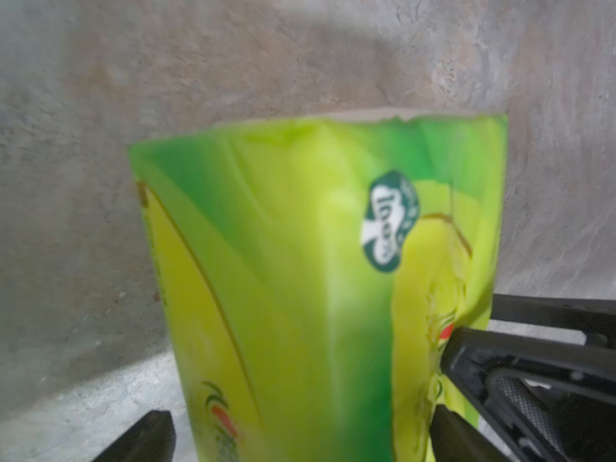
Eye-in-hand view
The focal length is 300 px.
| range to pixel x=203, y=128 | 10 centimeters. |
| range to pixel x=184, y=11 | 10 centimeters. |
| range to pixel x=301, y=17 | 11 centimeters. |
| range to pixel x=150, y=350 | 11 centimeters. |
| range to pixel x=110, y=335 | 10 centimeters. |
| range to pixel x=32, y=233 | 9 centimeters. |
